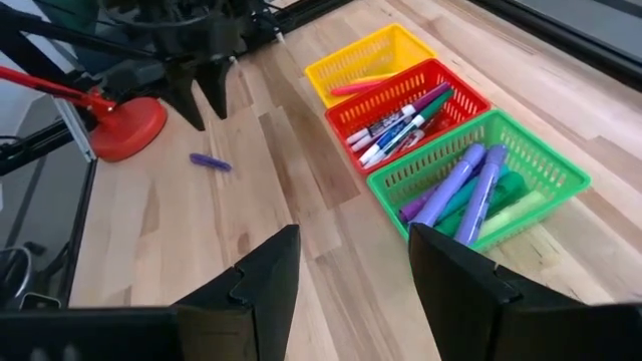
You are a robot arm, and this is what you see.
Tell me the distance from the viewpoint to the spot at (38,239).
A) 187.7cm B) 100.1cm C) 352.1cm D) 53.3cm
A) 187.7cm
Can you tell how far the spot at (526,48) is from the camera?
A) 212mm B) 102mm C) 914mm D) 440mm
D) 440mm
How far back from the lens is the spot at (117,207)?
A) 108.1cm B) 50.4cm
B) 50.4cm
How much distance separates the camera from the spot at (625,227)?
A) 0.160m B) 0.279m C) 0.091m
B) 0.279m
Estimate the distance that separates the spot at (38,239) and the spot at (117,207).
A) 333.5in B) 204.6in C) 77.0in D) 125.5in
C) 77.0in
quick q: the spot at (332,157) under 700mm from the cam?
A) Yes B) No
A) Yes
